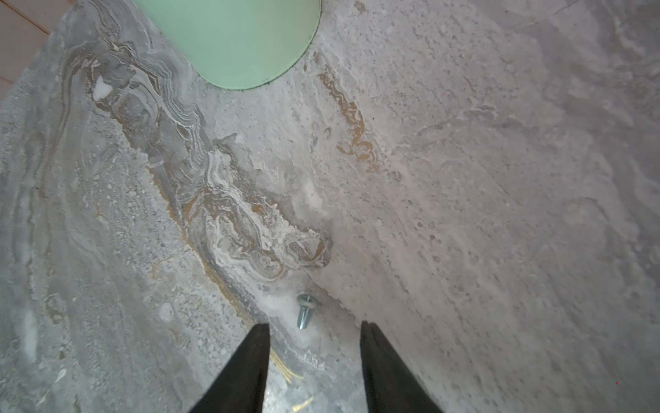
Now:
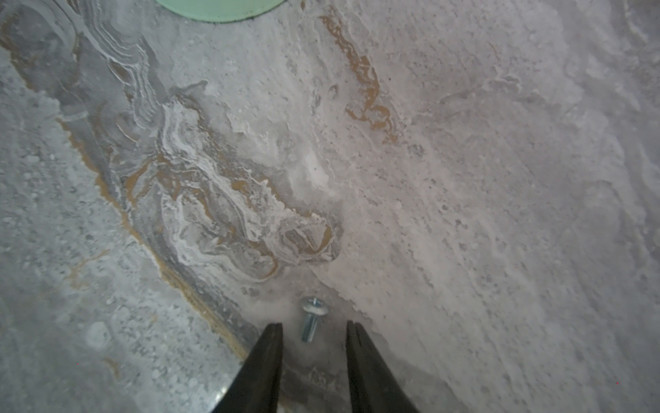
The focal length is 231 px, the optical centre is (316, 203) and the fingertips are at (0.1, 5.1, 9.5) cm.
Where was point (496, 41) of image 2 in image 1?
[471, 75]
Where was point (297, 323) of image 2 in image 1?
[296, 314]
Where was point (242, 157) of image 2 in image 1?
[259, 187]
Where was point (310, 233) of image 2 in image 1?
[307, 245]
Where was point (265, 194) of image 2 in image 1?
[275, 214]
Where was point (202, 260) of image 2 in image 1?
[231, 263]
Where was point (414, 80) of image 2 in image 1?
[394, 117]
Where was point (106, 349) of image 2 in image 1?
[170, 322]
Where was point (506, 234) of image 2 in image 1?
[478, 248]
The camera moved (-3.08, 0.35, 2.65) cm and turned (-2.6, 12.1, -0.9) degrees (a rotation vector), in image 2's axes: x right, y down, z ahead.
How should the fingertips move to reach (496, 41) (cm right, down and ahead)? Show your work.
Same point in image 1: (471, 75)
Lens distortion: small
With the camera's turn undone = (471, 75) rotated by (2.6, -12.1, 0.9) degrees = (413, 78)
Shift in x = 413 - 496 = -83 px
Pixels from centre = 413 - 316 = 97 px
Depth = (focal length · move right - pixels from centre · move ahead) / shift = (231 · (-3.08) - 97 · 2.65) / (-83) = (-711.48 - 257.05) / (-83) = -968.53 / (-83) = 11.7 cm
Right of the camera ≈ 9.2 cm
Down from the camera ≈ -7.7 cm
From the fingertips = (right, down, depth) - fingertips = (9.2, -7.7, 11.7) - (0.1, 5.1, 9.5) = (9.1, -12.8, 2.2) cm
Between the fingers? no
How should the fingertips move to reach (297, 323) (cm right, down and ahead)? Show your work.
Same point in image 1: (296, 314)
Lens distortion: small
With the camera's turn undone = (296, 314) rotated by (2.6, -12.1, 0.9) degrees = (244, 305)
Shift in x = 244 - 297 = -53 px
Pixels from centre = 244 - 316 = -72 px
Depth = (focal length · move right - pixels from centre · move ahead) / shift = (231 · (-3.08) - (-72) · 2.65) / (-53) = (-711.48 - (-190.8)) / (-53) = -520.68 / (-53) = 9.8 cm
Right of the camera ≈ -0.8 cm
Down from the camera ≈ 4.7 cm
From the fingertips = (right, down, depth) - fingertips = (-0.8, 4.7, 9.8) - (0.1, 5.1, 9.5) = (-0.9, -0.4, 0.3) cm
Between the fingers? yes
